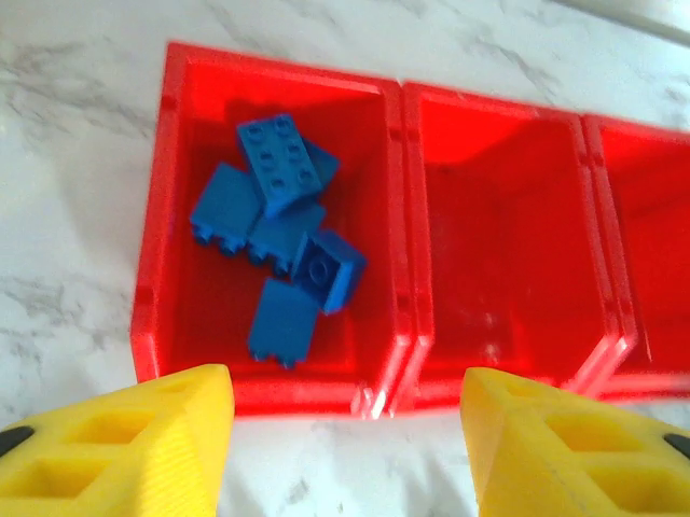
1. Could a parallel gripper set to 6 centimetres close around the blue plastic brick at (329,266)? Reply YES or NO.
YES.
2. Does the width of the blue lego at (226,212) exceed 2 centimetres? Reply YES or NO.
YES.
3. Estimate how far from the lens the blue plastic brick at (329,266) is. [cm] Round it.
About 22 centimetres.
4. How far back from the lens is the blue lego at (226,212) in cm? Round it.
About 23 centimetres.
